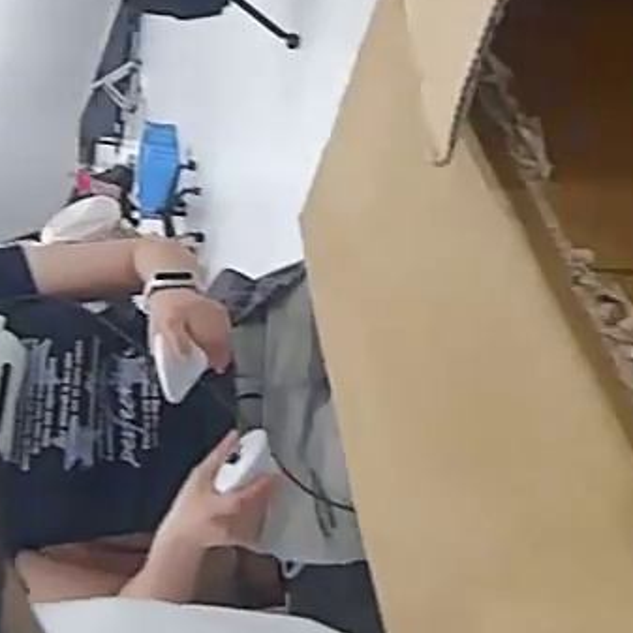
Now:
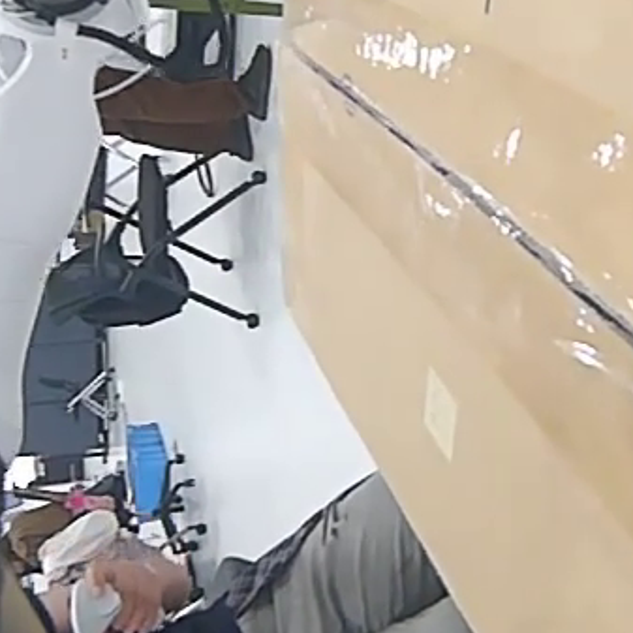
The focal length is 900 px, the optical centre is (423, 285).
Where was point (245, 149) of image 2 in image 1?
out of view
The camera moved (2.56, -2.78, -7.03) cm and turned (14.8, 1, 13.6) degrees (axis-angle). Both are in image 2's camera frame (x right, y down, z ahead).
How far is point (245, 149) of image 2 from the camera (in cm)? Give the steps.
In image 1: out of view, so can't triangulate
Depth: about 330.7 cm
